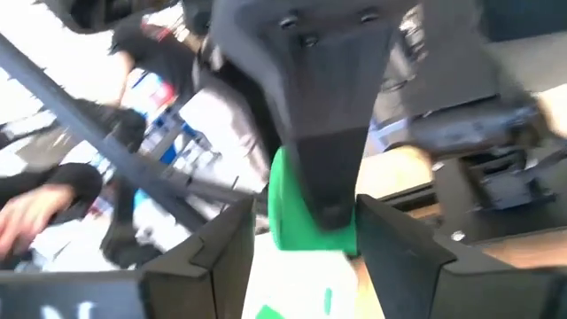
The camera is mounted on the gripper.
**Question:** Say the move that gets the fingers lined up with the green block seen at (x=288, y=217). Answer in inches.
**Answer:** Left by 0.4 inches, down by 0.2 inches

